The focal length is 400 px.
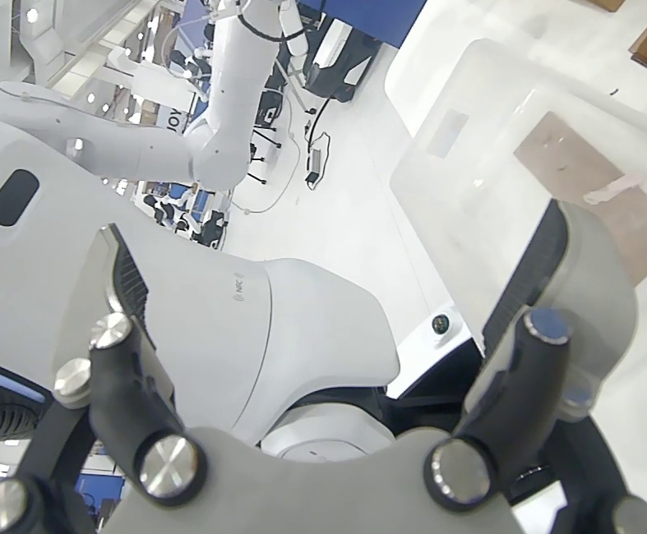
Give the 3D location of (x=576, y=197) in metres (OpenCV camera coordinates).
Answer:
(0.239, -0.064, 0.367)

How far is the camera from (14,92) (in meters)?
0.435

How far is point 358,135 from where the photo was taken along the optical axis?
2648mm

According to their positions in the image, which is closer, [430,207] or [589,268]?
[589,268]

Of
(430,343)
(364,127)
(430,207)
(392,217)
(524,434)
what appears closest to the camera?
(524,434)

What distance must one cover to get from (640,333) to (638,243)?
2.75 inches

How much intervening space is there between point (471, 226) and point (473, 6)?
0.351 metres

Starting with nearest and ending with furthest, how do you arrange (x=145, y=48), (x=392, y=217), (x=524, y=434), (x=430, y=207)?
1. (x=524, y=434)
2. (x=430, y=207)
3. (x=392, y=217)
4. (x=145, y=48)

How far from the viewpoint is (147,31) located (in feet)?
17.952

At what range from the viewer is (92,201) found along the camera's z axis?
14.83 inches

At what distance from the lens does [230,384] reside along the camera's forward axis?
1.409ft

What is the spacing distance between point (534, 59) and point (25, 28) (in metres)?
6.484

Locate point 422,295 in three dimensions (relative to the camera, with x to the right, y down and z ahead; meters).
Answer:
(0.462, 0.124, 1.827)

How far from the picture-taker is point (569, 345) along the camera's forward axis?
72mm

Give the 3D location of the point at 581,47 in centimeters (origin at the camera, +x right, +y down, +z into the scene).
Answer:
(27.2, -22.6, 38.0)

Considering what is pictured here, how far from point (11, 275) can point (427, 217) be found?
16.31 inches

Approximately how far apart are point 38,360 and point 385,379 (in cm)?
37.8

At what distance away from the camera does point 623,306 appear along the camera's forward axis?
7.6 cm

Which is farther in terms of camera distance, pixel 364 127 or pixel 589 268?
pixel 364 127

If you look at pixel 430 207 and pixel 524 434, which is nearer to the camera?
pixel 524 434

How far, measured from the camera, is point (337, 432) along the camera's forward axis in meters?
0.477

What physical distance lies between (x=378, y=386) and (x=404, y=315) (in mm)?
1406

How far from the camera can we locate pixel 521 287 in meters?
0.087
